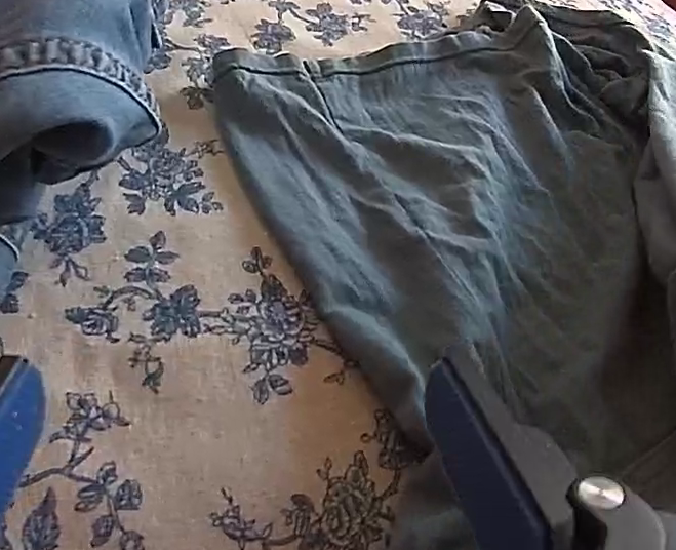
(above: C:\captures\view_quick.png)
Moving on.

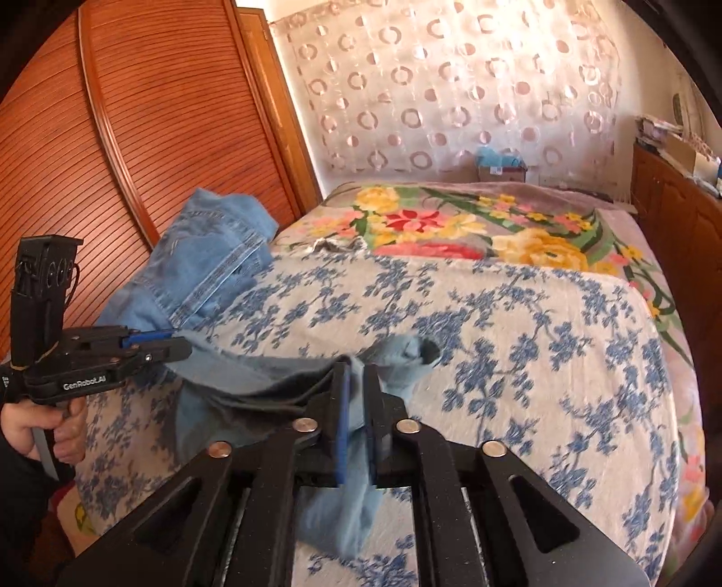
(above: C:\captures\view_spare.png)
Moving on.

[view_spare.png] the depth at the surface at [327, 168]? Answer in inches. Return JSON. {"result_in": 84.5}
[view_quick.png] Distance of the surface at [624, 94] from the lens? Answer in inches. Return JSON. {"result_in": 12.5}
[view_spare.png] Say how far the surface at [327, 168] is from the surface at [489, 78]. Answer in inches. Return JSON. {"result_in": 58.2}
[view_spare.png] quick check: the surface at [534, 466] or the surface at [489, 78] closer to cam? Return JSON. {"result": "surface at [534, 466]"}
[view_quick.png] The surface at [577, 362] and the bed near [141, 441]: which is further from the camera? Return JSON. {"result": "surface at [577, 362]"}
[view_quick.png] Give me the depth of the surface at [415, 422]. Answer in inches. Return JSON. {"result_in": 7.3}
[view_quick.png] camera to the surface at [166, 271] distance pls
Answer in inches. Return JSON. {"result_in": 8.5}
